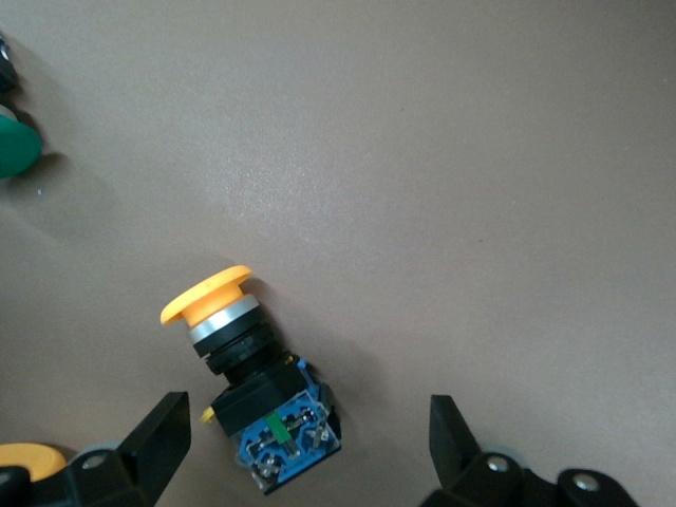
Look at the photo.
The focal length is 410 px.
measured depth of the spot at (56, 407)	174 mm
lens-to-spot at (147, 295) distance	178 mm
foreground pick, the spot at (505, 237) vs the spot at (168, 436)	the spot at (168, 436)
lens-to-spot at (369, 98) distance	185 mm
